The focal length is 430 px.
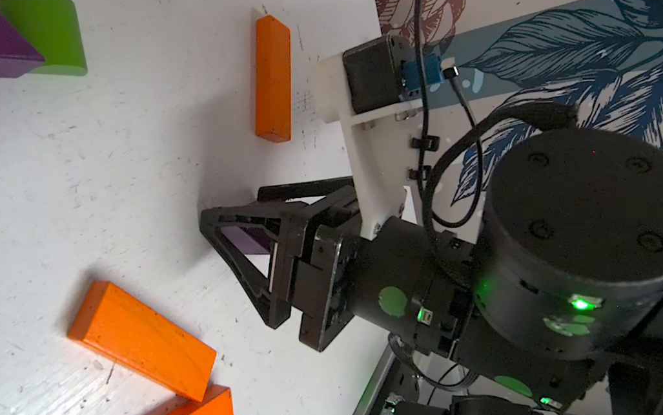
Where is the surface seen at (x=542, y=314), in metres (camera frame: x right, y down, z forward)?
(0.066, 0.033, 0.158)

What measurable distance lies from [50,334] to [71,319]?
11 mm

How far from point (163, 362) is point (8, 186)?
0.114 metres

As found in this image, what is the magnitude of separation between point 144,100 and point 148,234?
72 mm

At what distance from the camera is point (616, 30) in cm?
54.5

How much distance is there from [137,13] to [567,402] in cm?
28.0

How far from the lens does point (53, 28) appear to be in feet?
0.563

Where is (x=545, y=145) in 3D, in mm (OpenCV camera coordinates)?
(73, -21, 171)

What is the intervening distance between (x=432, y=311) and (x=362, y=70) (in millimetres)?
115

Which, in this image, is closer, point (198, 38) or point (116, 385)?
point (116, 385)

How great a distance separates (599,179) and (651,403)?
8.8cm

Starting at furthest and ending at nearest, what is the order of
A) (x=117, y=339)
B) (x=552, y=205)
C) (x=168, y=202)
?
(x=168, y=202) → (x=117, y=339) → (x=552, y=205)

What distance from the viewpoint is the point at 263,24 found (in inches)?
13.37

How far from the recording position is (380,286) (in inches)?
9.11

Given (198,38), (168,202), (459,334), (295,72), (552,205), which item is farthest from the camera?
(295,72)

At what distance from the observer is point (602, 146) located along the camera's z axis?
168 millimetres

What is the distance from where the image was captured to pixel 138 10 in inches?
9.26

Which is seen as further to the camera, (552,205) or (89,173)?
(89,173)

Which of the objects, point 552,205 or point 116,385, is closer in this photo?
point 552,205

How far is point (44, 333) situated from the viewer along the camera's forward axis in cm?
17.7

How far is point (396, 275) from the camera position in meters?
0.229

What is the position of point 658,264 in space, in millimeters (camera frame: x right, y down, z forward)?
(91, 15, 145)

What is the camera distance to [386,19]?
64.9 centimetres
